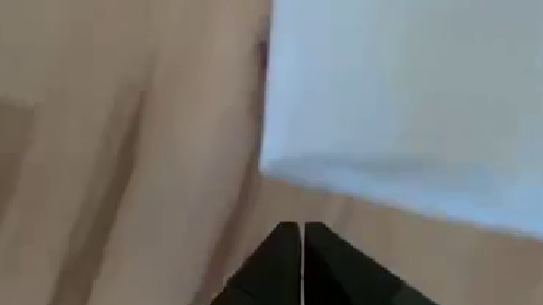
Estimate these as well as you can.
Relative to the camera, the surface at [402, 201] sits at a depth of 5.6 inches.
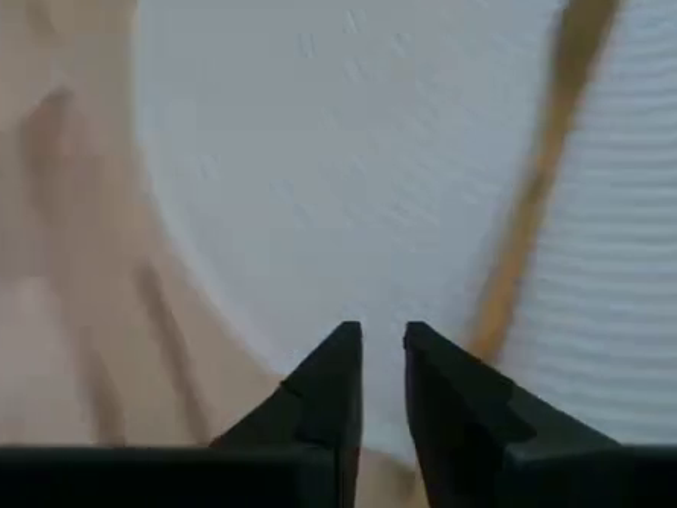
Relative to the camera, the surface at [323, 333] sits at a depth of 6.0 inches.
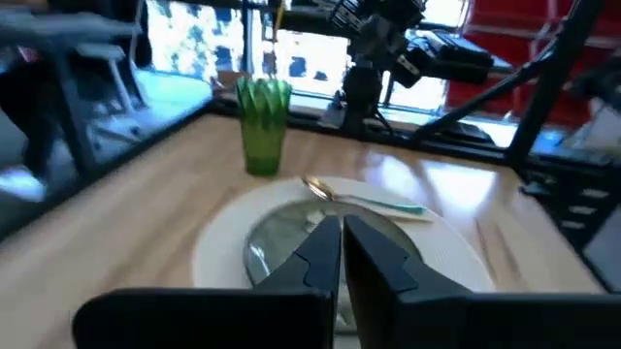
Relative to the camera, the surface at [517, 134] sits at a depth of 26.2 inches.
